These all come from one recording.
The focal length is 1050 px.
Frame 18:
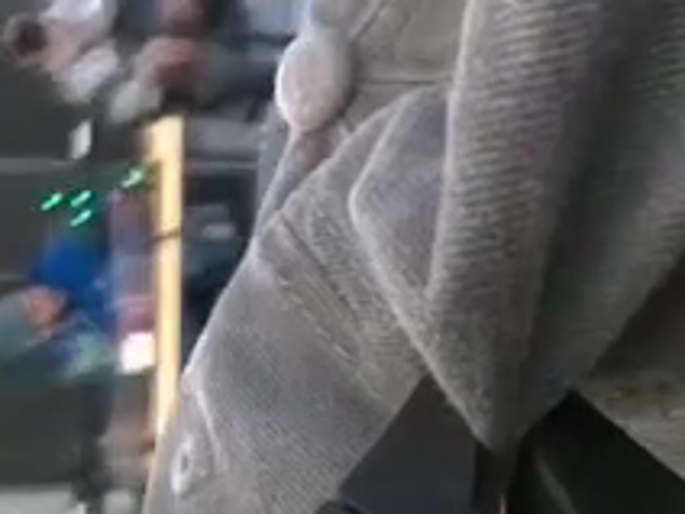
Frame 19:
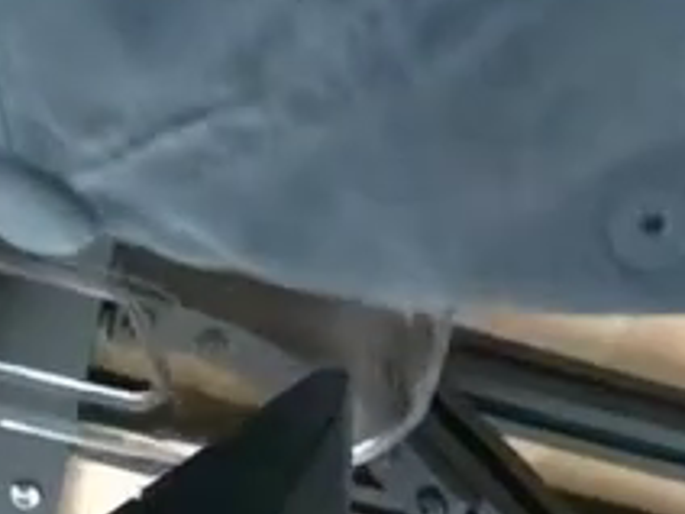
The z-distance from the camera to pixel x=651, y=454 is 1 ft.
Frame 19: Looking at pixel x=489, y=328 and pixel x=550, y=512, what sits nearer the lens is pixel x=550, y=512.
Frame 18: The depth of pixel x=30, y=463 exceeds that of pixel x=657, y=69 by 11 ft.
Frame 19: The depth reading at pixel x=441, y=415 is 1 ft.
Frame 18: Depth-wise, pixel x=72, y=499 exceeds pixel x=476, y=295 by 11 ft.
